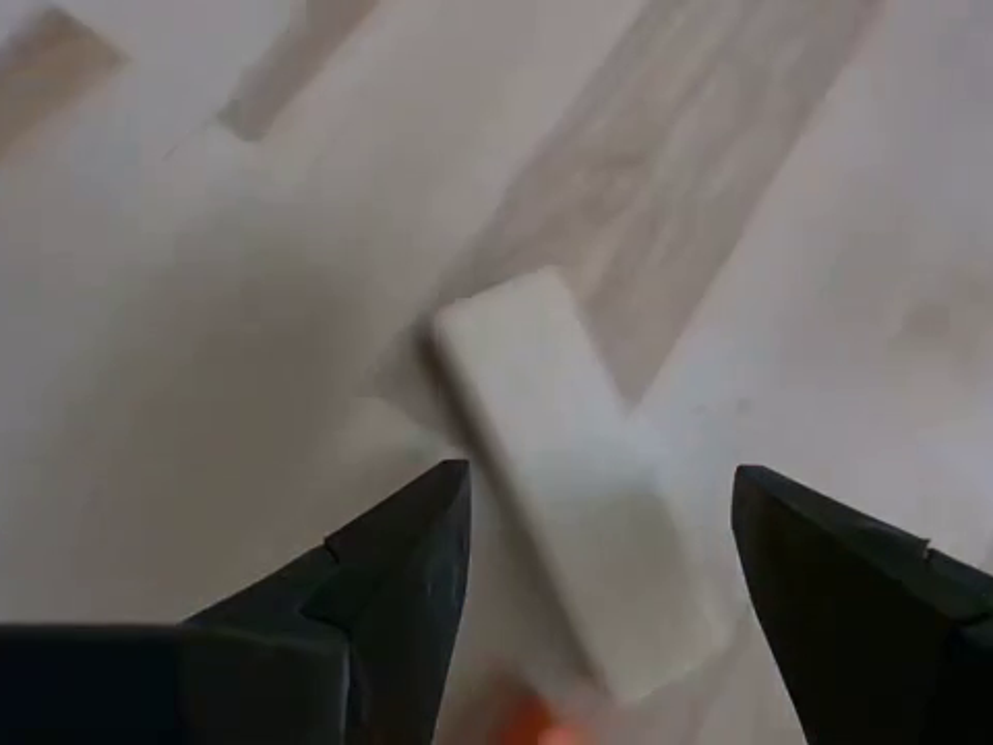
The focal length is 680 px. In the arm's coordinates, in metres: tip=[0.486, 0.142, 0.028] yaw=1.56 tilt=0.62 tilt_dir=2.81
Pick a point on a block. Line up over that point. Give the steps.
Block: at (569, 487)
Going straight down, the gripper lands at: (575, 498)
Gap right in the image ≈ -0.001 m
Gap up in the image ≈ 0.002 m
Image right, in the arm's axes = (cos(yaw), sin(yaw)) = (cos(1.56), sin(1.56)) = (0.011, 1.000)
Image up, in the arm's axes = (-sin(yaw), cos(yaw)) = (-1.000, 0.011)
Move = gap right × image right + gap up × image up = -0.001 × (0.011, 1.000) + 0.002 × (-1.000, 0.011) = (-0.002, -0.001) m
Goal = tip + move = (0.486, 0.142) + (-0.002, -0.001) = (0.484, 0.141) m
Distance to move = √((-0.002)² + (-0.001)²) = 0.002 m
Lined up already (within 0.02 m)? 0.002 < 0.02, so yes
